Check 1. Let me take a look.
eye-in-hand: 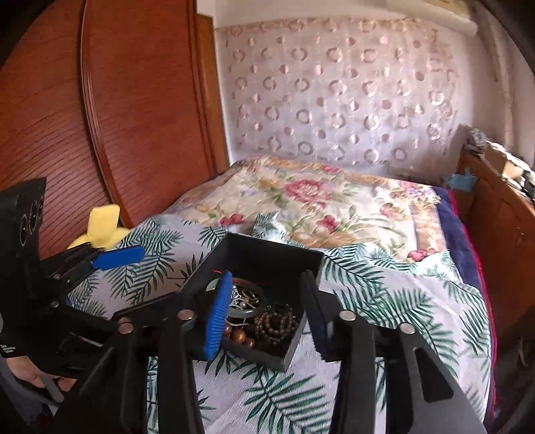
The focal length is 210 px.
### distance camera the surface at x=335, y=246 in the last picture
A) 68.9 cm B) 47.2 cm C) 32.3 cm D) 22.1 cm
A

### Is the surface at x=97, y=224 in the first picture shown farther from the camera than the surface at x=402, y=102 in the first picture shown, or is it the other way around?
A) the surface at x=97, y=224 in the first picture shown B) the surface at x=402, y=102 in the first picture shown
B

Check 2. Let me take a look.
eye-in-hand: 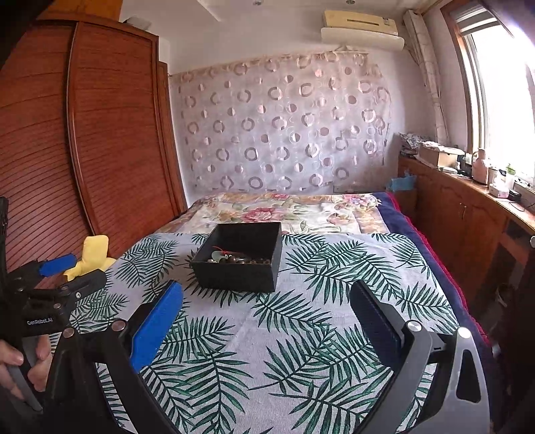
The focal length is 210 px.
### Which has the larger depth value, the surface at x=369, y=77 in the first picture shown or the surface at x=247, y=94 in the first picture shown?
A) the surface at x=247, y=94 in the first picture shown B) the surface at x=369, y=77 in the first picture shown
A

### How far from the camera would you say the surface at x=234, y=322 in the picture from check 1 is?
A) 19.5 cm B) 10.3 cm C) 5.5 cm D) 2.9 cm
A

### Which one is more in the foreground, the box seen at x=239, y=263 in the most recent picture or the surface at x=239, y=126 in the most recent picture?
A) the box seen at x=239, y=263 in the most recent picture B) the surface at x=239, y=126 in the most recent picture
A

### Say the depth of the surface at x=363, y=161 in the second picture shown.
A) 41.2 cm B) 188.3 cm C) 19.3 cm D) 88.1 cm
B

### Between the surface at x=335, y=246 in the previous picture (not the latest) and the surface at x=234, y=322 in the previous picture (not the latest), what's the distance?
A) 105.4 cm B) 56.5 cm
B

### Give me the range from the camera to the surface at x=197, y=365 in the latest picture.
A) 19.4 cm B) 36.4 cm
A

